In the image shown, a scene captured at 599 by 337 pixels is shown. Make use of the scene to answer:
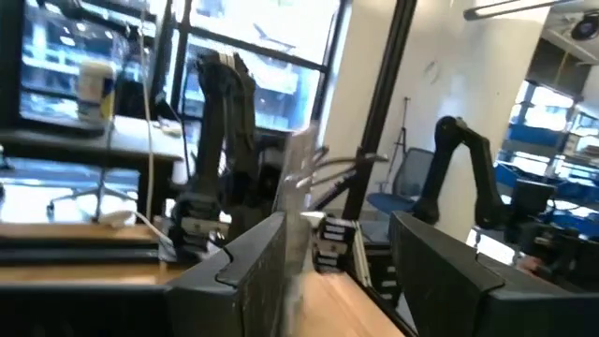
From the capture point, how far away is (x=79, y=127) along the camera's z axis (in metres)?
0.844

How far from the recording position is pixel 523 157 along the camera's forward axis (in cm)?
305.5

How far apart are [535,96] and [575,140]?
2.092 feet

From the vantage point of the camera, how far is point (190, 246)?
0.616 metres

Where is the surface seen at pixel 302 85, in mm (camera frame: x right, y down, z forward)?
(3, -879, 3085)

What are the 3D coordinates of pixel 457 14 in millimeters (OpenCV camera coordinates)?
(1281, -1305, 2484)

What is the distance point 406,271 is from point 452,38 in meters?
2.957

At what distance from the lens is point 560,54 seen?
3507 millimetres

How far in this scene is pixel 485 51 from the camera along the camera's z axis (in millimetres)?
2569

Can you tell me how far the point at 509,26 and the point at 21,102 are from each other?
10.580 feet

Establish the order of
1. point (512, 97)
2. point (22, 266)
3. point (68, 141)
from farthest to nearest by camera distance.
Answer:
1. point (512, 97)
2. point (68, 141)
3. point (22, 266)

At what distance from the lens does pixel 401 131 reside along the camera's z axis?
8.682 feet

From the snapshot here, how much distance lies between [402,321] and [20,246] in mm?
716

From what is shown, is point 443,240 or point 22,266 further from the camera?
point 22,266

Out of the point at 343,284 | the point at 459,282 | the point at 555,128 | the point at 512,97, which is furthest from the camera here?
the point at 555,128

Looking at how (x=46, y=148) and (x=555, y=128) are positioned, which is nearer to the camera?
(x=46, y=148)

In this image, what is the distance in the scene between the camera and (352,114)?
2858mm

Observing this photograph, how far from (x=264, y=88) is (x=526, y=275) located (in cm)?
312.9

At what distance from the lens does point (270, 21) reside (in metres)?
2.841

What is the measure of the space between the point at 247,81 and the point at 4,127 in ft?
2.362

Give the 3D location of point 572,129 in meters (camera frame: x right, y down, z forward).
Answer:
(2.869, -0.451, 3.186)

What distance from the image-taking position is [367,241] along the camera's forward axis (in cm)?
88.1

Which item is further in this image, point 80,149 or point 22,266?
point 80,149
